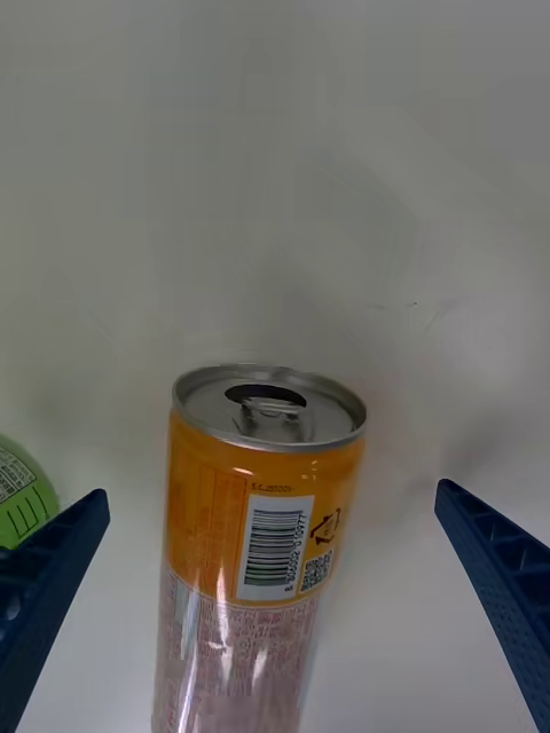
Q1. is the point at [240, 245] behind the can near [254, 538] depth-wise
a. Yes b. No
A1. a. Yes

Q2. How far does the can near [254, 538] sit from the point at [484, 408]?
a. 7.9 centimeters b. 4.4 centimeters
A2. a. 7.9 centimeters

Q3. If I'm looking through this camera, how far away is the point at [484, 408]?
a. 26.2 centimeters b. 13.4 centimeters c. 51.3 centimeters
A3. b. 13.4 centimeters

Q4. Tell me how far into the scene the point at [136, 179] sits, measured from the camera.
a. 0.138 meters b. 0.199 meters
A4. a. 0.138 meters

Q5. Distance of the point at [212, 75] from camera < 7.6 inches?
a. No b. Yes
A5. b. Yes

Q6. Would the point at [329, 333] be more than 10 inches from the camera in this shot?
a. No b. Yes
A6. a. No

